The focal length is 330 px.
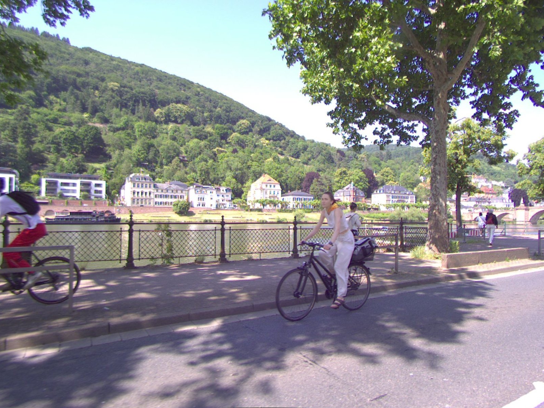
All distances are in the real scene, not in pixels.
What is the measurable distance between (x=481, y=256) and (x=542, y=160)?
22.8m

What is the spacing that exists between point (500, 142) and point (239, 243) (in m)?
18.3

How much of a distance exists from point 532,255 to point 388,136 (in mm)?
8068

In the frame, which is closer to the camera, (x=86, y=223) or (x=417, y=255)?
(x=86, y=223)

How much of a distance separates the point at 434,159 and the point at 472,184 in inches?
475

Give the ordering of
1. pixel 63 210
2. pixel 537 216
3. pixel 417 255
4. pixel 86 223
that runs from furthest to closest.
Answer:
pixel 537 216
pixel 417 255
pixel 86 223
pixel 63 210

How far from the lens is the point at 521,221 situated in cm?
2626

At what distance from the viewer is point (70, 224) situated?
5.02 meters

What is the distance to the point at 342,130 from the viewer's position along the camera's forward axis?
608 inches

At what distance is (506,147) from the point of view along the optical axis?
20434 mm

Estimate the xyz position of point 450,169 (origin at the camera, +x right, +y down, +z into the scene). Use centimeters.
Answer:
(1061, -199, 2013)

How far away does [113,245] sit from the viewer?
8215 millimetres

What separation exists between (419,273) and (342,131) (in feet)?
30.6

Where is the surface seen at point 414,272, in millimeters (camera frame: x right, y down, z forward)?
(3098, 1446, 7340)

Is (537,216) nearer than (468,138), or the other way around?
(468,138)

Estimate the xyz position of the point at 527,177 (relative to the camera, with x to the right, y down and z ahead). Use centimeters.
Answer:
(2094, -205, 2777)

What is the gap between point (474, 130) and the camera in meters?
20.1

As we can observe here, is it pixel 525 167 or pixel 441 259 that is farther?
pixel 525 167

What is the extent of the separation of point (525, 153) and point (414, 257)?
84.0 feet

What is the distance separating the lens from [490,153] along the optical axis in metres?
20.9

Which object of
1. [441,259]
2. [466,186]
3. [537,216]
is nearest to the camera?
[441,259]

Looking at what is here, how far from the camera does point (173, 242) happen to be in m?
8.93

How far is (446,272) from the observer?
7.86m
